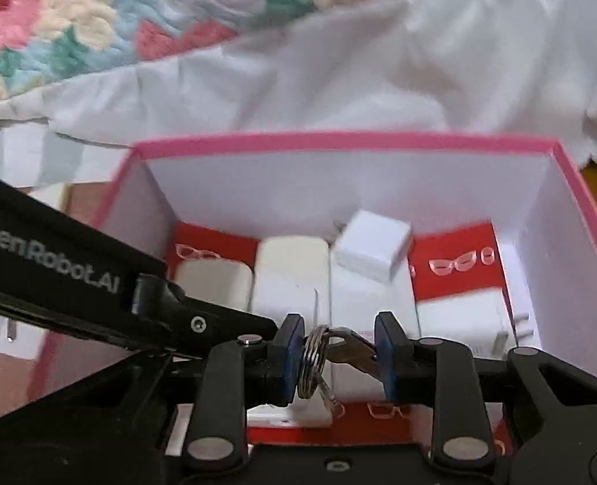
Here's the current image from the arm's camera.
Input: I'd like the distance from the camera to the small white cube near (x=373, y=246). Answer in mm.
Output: 277 millimetres
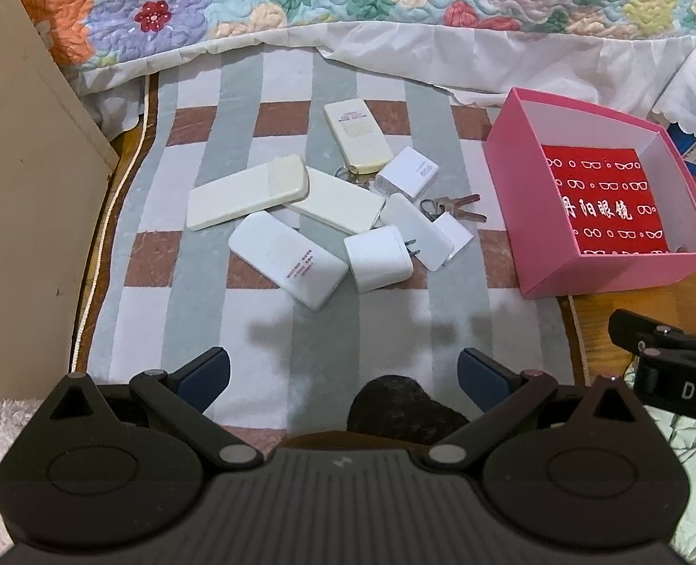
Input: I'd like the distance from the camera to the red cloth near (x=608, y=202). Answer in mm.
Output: 366 millimetres
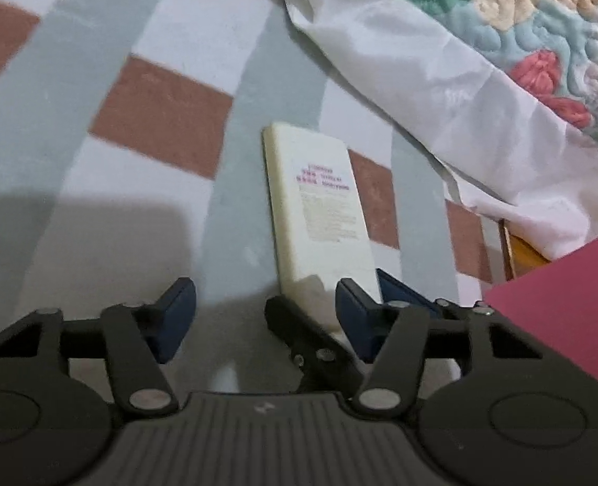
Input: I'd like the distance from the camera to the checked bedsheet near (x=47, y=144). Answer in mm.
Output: 155 millimetres
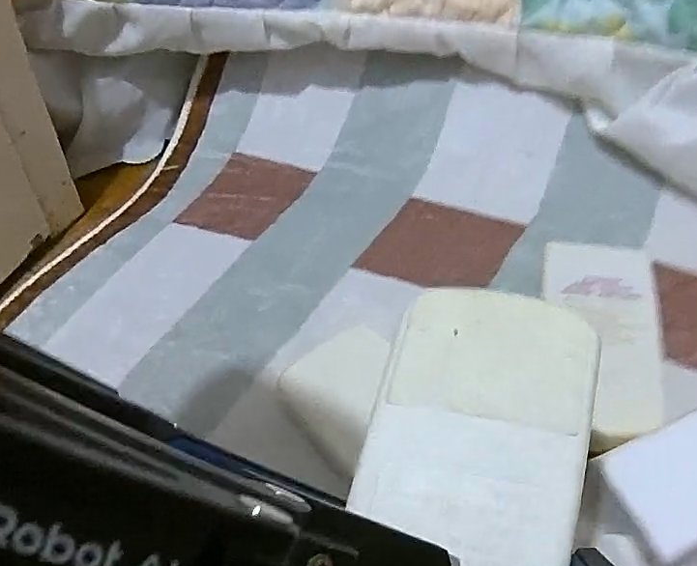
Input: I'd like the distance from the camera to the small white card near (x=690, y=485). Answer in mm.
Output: 224 millimetres
